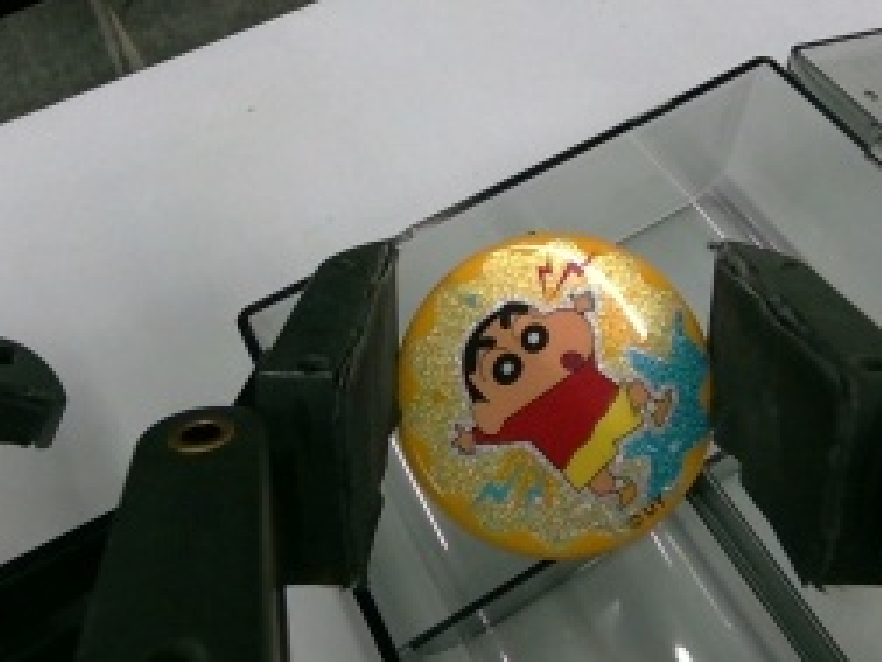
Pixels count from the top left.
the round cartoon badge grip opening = 36 mm
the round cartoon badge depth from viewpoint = 85 mm
